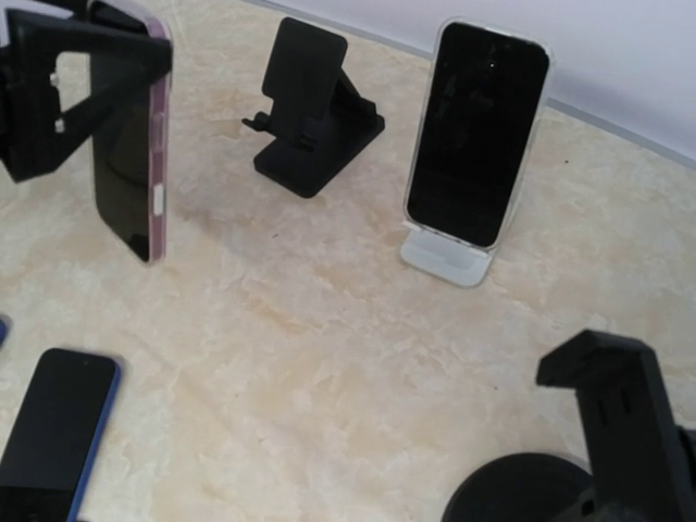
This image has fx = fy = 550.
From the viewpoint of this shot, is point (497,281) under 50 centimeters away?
yes
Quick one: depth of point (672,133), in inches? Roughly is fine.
19 inches
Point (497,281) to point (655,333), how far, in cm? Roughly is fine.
12 centimeters
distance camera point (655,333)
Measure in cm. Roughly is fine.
37 centimeters
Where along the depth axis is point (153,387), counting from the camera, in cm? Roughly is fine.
38 centimeters
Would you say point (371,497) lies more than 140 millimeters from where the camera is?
yes
